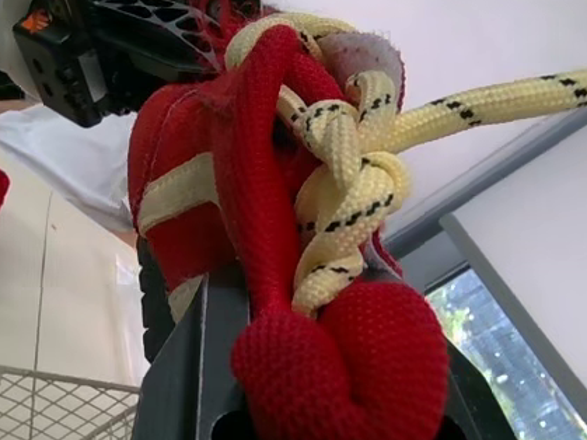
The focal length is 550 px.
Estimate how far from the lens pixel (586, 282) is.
Close to 888 mm.
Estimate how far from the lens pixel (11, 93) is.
Close to 271 mm.
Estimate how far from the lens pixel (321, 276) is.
Close to 66 mm.
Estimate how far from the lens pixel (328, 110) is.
Close to 73 mm.
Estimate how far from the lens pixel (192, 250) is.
Close to 104 mm.
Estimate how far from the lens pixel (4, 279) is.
Close to 479 mm.
